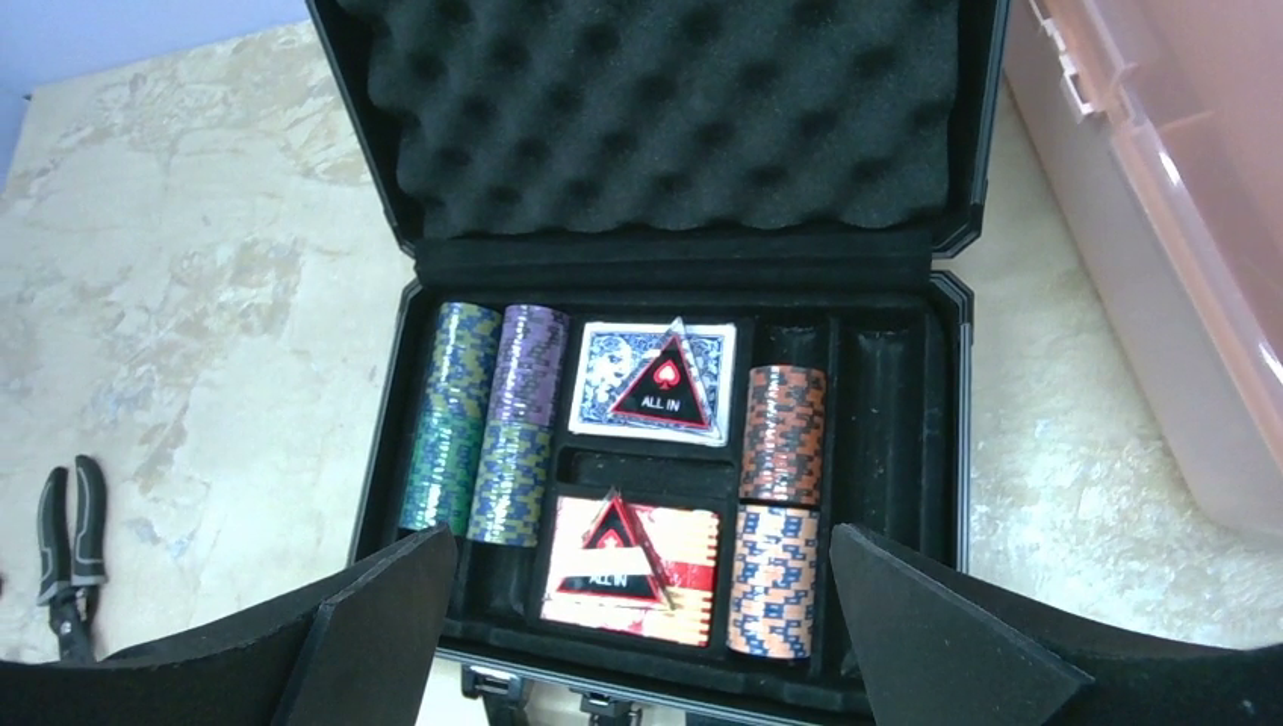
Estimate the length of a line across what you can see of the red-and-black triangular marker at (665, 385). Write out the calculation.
True size: about 4.9 cm
Endpoints: (659, 421), (674, 333)
Size in the image = sqrt((674 - 659)^2 + (421 - 333)^2) = 89 px
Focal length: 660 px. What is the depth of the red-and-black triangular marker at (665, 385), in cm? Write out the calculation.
Depth = focal length * true size / size in the image = 660 * 4.9 / 89 = 36.3 cm
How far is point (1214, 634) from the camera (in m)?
0.289
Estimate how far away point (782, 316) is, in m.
0.354
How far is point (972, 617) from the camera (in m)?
0.084
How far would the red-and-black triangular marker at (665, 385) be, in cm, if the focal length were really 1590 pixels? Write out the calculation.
Depth = focal length * true size / size in the image = 1590 * 4.9 / 89 = 87.5 cm
